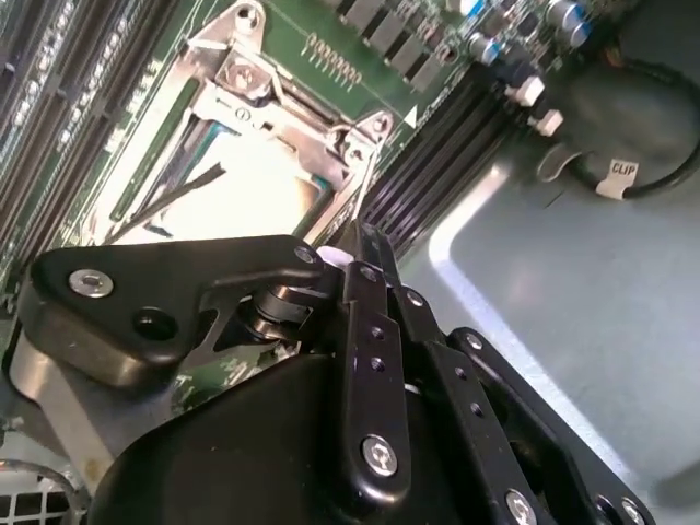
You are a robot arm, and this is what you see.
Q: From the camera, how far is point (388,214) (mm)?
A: ~182 mm
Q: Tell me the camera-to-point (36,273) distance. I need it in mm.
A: ~65 mm
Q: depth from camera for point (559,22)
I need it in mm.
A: ~147 mm
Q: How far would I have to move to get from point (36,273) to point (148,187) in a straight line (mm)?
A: ~71 mm
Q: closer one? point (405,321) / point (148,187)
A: point (405,321)
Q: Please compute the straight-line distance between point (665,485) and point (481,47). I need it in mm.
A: ~145 mm
